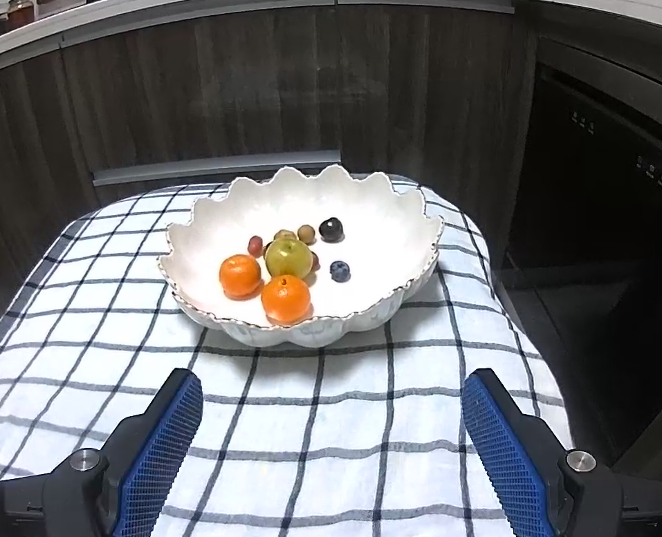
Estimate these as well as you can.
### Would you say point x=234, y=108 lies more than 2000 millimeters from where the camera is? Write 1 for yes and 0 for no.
0

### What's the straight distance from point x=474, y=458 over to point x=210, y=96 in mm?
787 millimeters.

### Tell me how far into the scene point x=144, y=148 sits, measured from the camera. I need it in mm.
848 millimeters.

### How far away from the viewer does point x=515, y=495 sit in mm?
75 millimeters.

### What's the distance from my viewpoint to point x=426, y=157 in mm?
884 millimeters.

